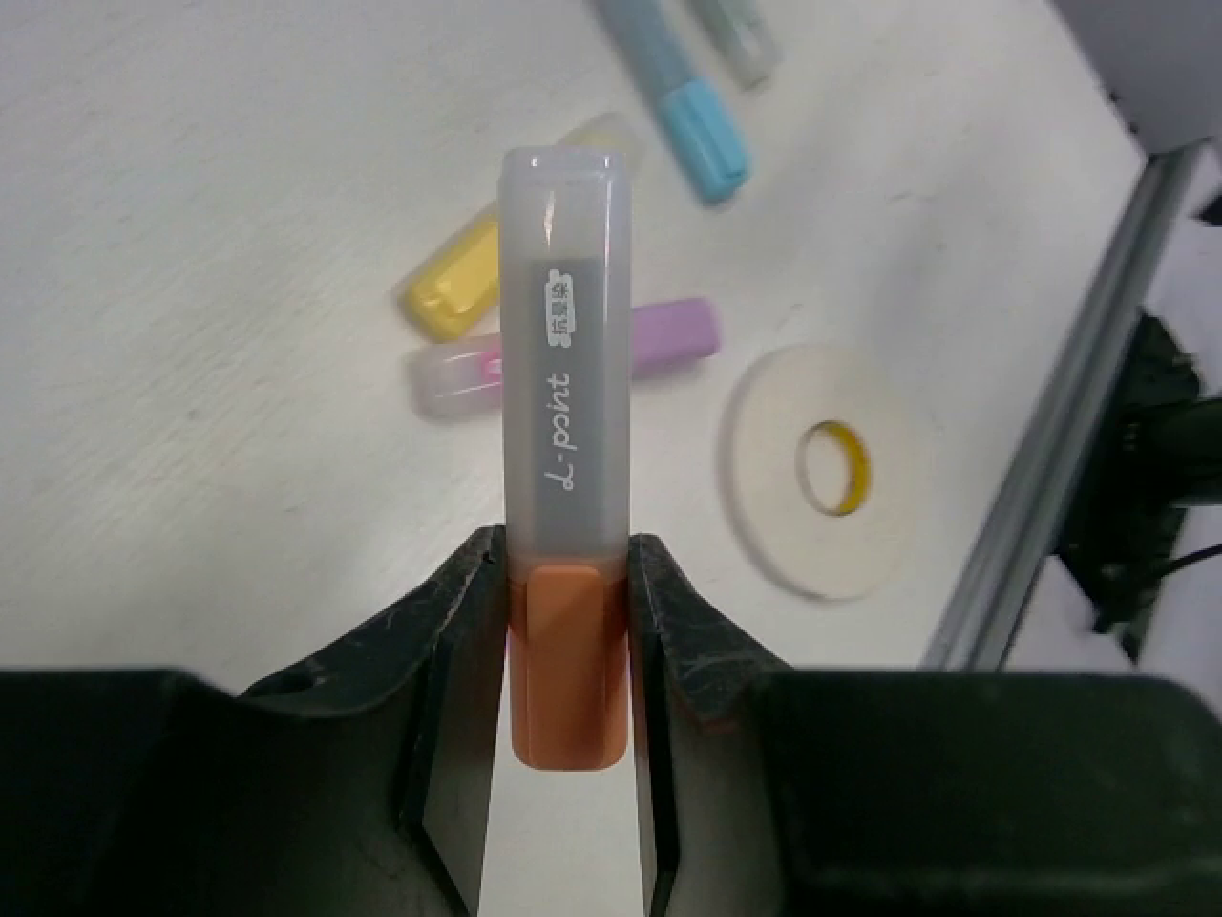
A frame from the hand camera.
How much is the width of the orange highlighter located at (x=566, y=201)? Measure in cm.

roughly 2.3 centimeters

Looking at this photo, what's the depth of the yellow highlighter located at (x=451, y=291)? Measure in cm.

roughly 24.1 centimeters

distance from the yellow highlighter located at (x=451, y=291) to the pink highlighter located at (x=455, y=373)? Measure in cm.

roughly 2.6 centimeters

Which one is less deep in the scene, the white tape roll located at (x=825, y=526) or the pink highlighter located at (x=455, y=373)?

the pink highlighter

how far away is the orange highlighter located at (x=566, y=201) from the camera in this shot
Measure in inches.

roughly 5.2 inches

